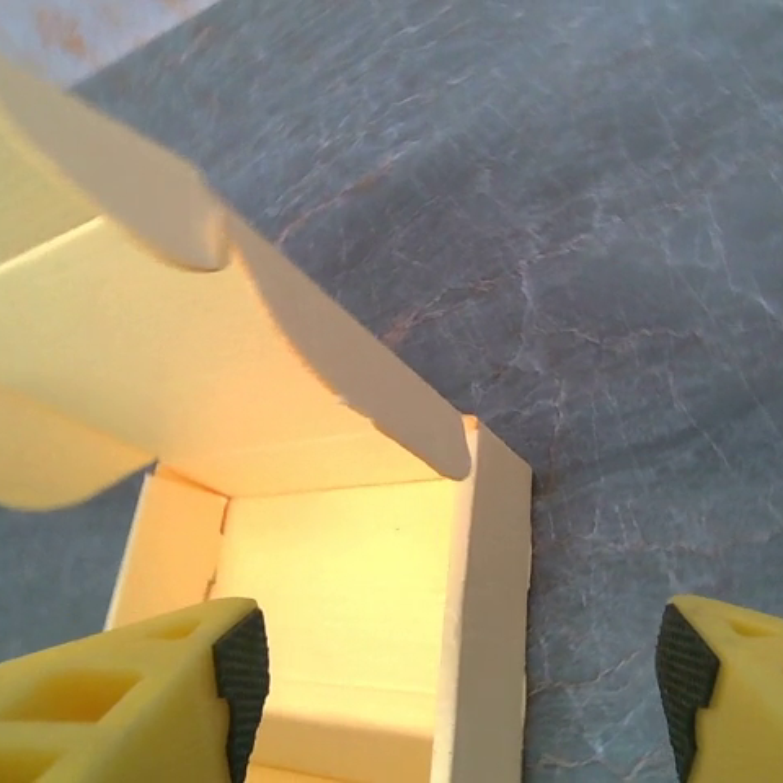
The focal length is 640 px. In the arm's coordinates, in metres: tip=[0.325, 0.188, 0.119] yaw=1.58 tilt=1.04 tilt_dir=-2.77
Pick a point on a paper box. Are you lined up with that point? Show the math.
Paper box: pixel (119, 330)
Going straight down, the gripper lands at: (657, 666)
Gap right in the image ≈ -0.091 m
Gap up in the image ≈ 0.075 m
Image right, in the arm's axes = (cos(yaw), sin(yaw)) = (cos(1.58), sin(1.58)) = (-0.009, 1.000)
Image up, in the arm's axes = (-sin(yaw), cos(yaw)) = (-1.000, -0.009)
Move = gap right · image right + gap up · image up = -0.091 · (-0.009, 1.000) + 0.075 · (-1.000, -0.009) = (-0.074, -0.092) m
Goal = tip + move = (0.325, 0.188) + (-0.074, -0.092) = (0.251, 0.096) m
Length of the move = √((-0.074)² + (-0.092)²) = 0.118 m
Lined up (within 0.02 m)? 0.118 ≥ 0.02, so no
